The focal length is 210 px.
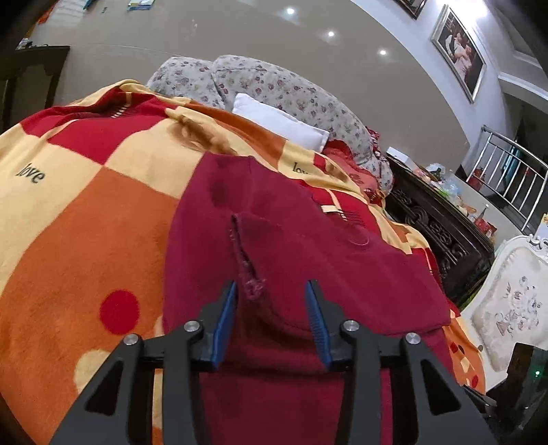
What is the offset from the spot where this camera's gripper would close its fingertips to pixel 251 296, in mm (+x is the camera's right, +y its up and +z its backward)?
(-13, -7, 1)

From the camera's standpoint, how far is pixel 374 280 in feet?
0.710

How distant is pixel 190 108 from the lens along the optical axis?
36.2 cm

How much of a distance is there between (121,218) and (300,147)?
45.2 centimetres

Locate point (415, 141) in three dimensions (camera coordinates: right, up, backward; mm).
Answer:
(1153, 719, -1299)

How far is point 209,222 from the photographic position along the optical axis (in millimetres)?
150

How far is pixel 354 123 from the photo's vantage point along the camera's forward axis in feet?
2.919

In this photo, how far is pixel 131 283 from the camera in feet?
0.387

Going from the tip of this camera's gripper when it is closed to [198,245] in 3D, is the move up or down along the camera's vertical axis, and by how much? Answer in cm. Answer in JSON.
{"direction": "up", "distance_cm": 2.4}

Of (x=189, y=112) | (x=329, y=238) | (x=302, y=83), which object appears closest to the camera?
(x=329, y=238)

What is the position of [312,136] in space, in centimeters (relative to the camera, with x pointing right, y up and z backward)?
(16.1, 38.2, -78.3)

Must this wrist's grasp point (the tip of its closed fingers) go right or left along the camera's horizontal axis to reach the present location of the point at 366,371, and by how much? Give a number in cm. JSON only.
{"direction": "right", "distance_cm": 3.1}

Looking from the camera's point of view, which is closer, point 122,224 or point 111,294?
point 111,294

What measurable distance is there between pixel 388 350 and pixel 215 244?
12.3 centimetres

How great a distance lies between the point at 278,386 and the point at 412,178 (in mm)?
1389

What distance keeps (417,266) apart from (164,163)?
1.230ft

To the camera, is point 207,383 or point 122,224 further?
point 122,224

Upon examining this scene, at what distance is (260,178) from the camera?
23.0 cm

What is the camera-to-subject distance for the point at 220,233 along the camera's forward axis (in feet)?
0.484

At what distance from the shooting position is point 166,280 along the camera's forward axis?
0.123 meters

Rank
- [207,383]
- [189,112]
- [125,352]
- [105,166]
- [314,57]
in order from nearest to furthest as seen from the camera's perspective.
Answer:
[125,352]
[207,383]
[105,166]
[189,112]
[314,57]

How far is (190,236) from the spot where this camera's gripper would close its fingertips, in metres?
0.067

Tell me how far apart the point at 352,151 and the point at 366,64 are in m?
0.702

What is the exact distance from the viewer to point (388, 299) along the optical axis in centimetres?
20.3

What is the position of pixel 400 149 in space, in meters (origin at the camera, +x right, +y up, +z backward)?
(0.990, 0.631, -1.330)

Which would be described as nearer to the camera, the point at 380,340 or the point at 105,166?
the point at 380,340

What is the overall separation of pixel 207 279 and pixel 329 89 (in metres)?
1.313
